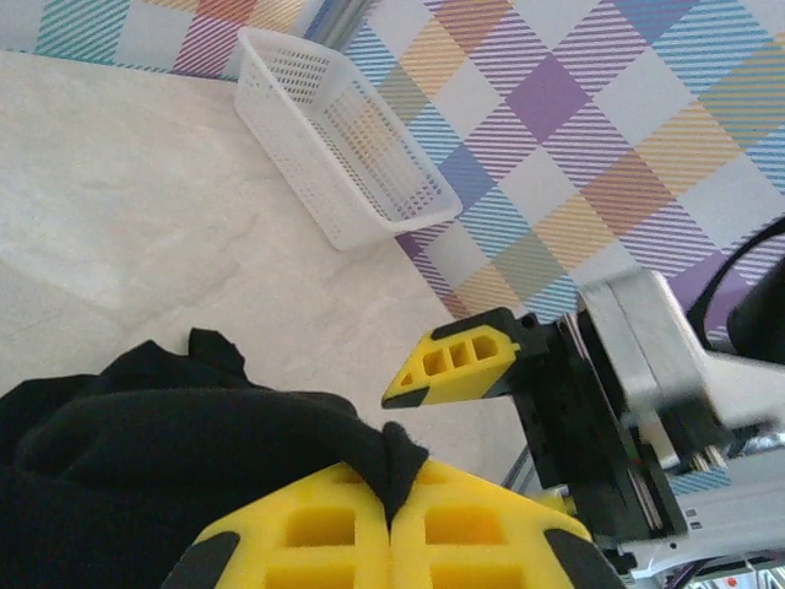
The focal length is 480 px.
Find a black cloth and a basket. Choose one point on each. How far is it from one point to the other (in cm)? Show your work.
Black cloth: pixel (153, 448), depth ≈ 10.4 cm
Basket: pixel (328, 119), depth ≈ 84.5 cm
Gap across the image ≈ 34.7 cm
Depth gap = 84.5 - 10.4 = 74.1 cm
Total distance = √(gap across the image² + depth gap²) = √(34.7² + 74.1²) = 81.8 cm
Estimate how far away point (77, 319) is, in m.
0.40
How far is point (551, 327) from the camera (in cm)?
22.8
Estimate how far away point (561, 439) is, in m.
0.21
